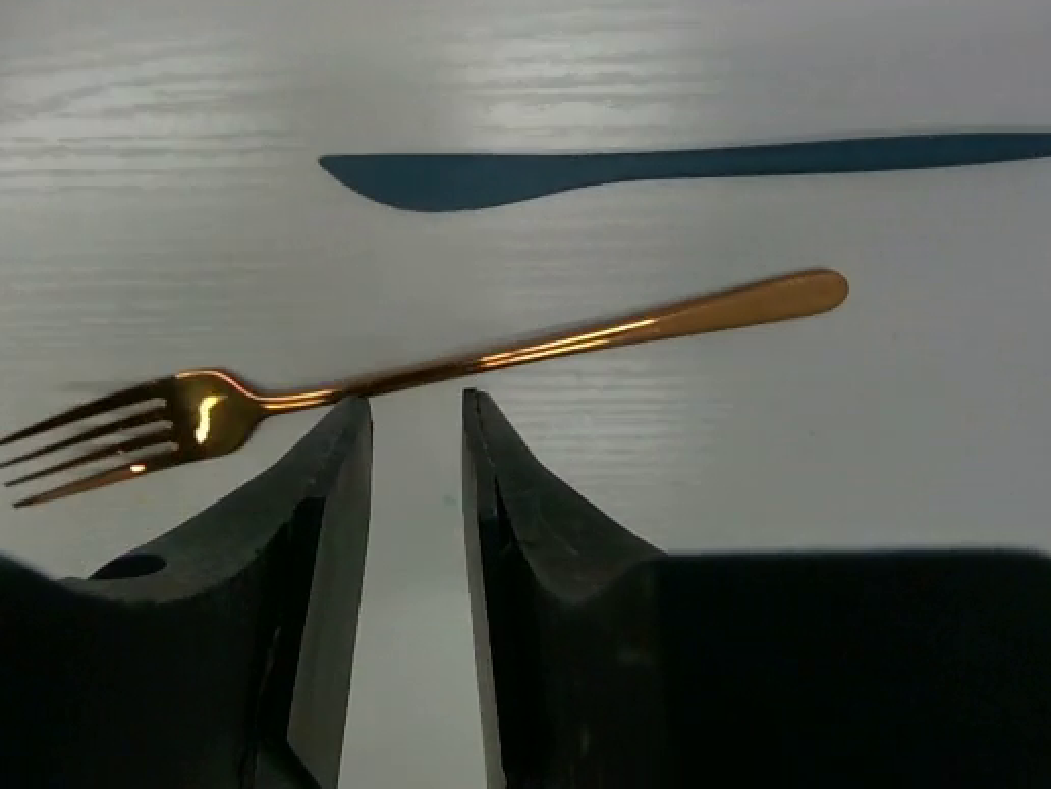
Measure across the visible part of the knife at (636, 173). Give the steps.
True span ≈ 17.7 cm
Edge pixels: (345, 184), (1023, 160)
Span in pixels = √((1023 − 345)² + (184 − 160)²) = 678 px
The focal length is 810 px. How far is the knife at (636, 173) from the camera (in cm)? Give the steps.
Depth = focal length × true span / span in pixels = 810 × 17.7 / 678 = 21.1 cm
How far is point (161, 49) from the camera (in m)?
0.19
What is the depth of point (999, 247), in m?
0.21
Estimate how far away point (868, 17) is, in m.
0.20
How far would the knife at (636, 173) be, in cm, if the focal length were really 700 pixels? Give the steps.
Depth = focal length × true span / span in pixels = 700 × 17.7 / 678 = 18.3 cm
